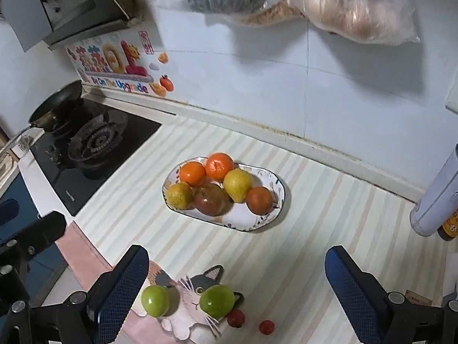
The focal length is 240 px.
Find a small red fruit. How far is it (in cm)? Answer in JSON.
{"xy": [236, 317], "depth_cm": 35.1}
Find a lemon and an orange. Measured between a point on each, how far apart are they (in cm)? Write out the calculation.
Lemon: at (178, 196), depth ≈ 47.1 cm
Orange: at (193, 172), depth ≈ 51.3 cm
Gap across the image ≈ 5.6 cm
Depth gap = 51.3 − 47.1 = 4.2 cm
Distance = √(gap across the image² + depth gap²) = √(5.6² + 4.2²) = 7.0 cm
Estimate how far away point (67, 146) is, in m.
0.762
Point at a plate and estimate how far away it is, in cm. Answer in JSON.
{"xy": [238, 218], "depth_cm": 48.0}
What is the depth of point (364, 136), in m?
0.430
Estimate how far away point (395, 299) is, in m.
0.066
